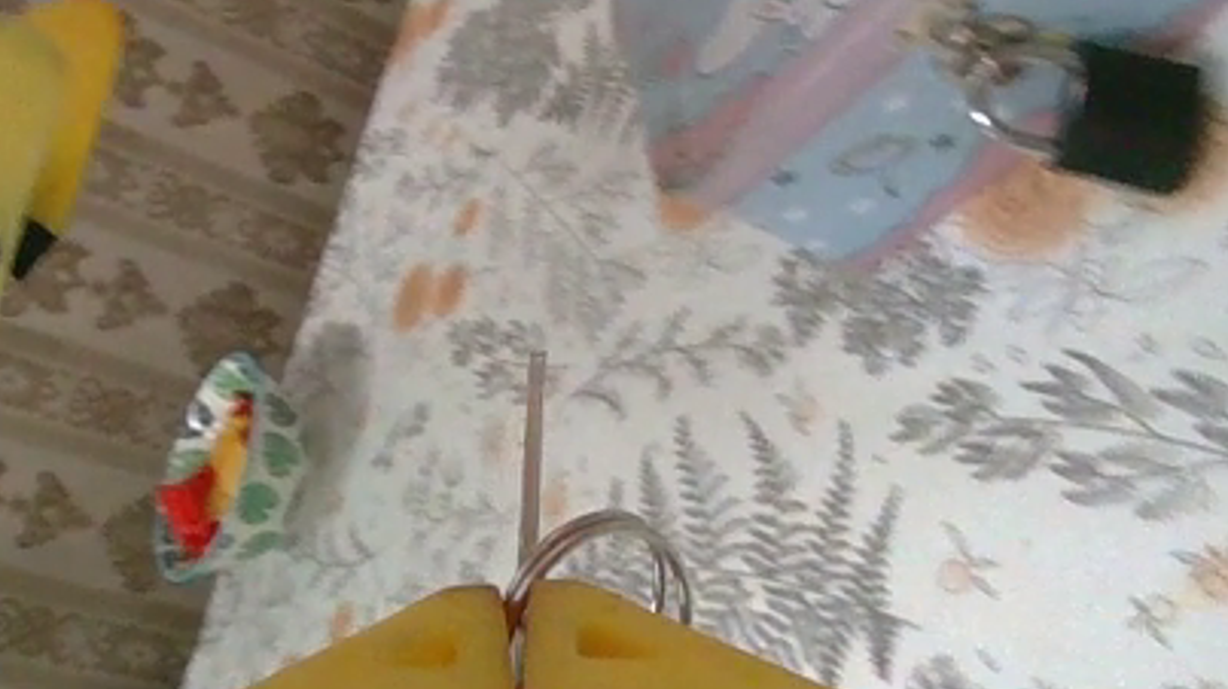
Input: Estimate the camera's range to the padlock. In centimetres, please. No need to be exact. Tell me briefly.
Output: Approximately 28 cm.
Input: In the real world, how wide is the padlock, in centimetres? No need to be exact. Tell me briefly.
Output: Approximately 3 cm.
